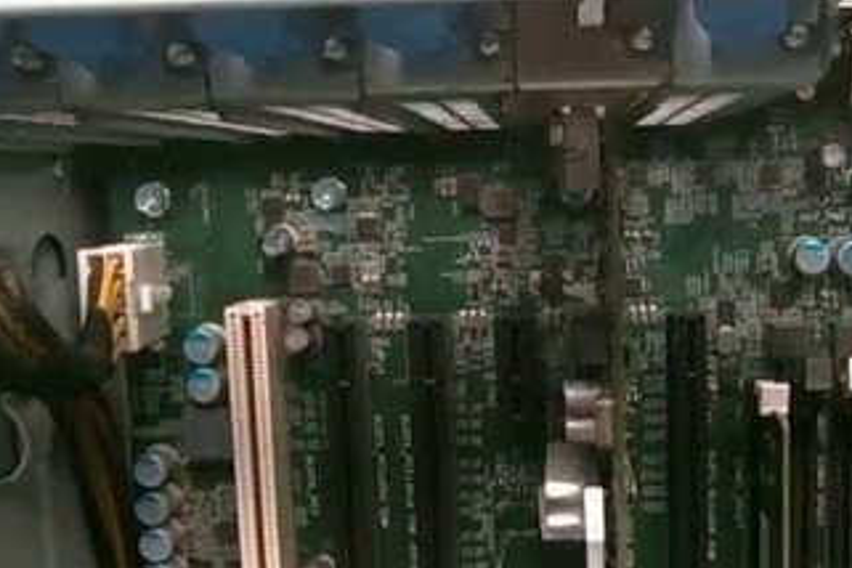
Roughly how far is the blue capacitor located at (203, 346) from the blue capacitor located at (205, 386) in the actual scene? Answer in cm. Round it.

1 centimetre

